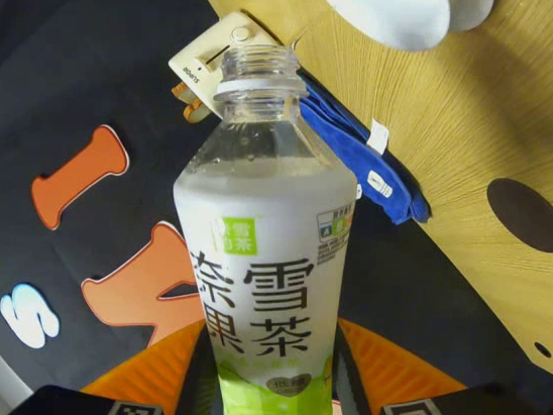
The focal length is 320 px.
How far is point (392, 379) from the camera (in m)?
0.086
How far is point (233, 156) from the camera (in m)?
0.090
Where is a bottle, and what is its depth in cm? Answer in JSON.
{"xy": [264, 189], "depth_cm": 8.1}
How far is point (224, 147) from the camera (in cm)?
9.3
